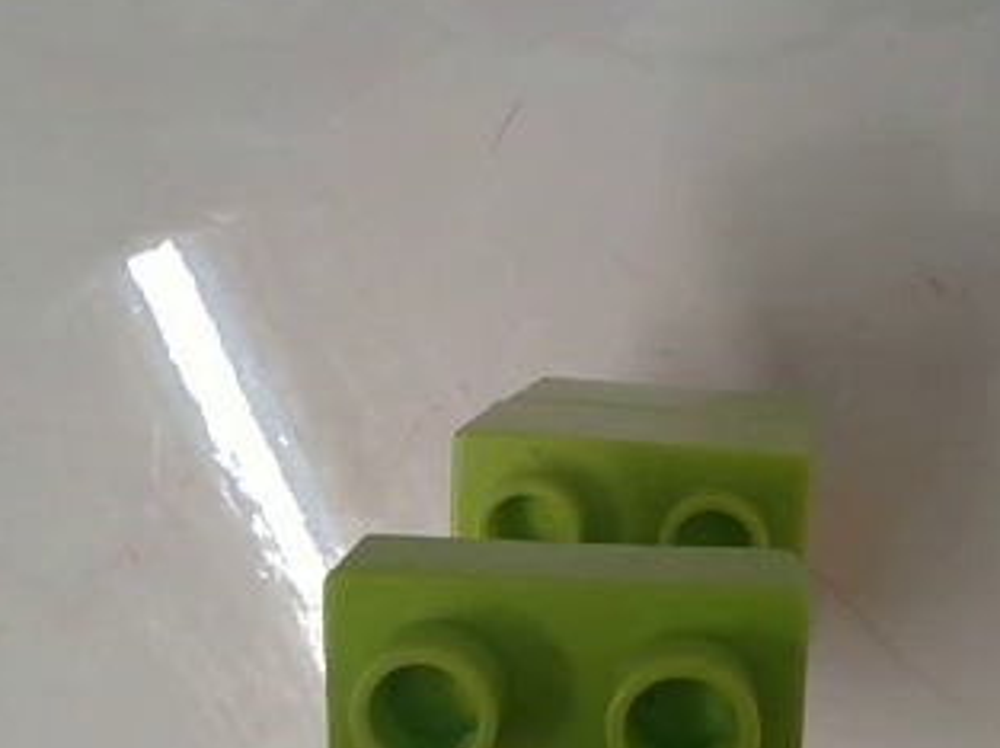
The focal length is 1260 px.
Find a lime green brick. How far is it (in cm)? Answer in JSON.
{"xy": [592, 461], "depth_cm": 11.9}
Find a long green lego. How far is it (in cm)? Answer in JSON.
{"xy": [563, 717], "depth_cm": 8.2}
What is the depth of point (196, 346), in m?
0.199
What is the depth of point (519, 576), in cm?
8.2
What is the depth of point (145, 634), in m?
0.212
